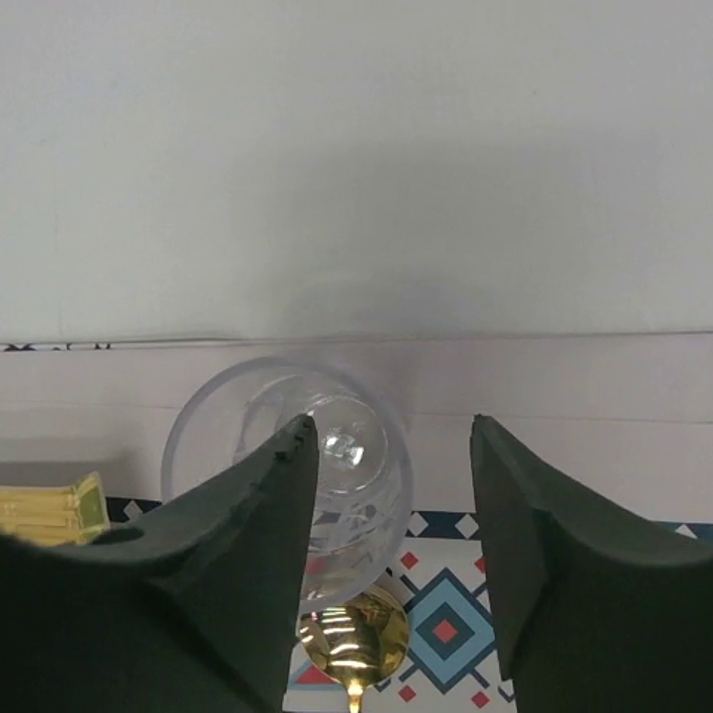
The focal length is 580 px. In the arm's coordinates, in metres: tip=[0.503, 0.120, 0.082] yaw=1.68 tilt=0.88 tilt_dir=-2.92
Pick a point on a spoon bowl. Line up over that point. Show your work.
Spoon bowl: pixel (355, 640)
Where the gripper would land: (418, 409)
Offset right in the image ≈ -0.018 m
Offset up in the image ≈ -0.075 m
Image right, in the arm's axes = (cos(yaw), sin(yaw)) = (cos(1.68), sin(1.68)) = (-0.109, 0.994)
Image up, in the arm's axes = (-sin(yaw), cos(yaw)) = (-0.994, -0.109)
Move = offset right × image right + offset up × image up = -0.018 × (-0.109, 0.994) + (-0.075) × (-0.994, -0.109) = (0.077, -0.010) m
New position = tip + move = (0.503, 0.120) + (0.077, -0.010) = (0.580, 0.110) m
Length of the move = √(0.077² + (-0.010)²) = 0.078 m
Lined up before moving (within 0.02 m)? 0.078 ≥ 0.02, so no
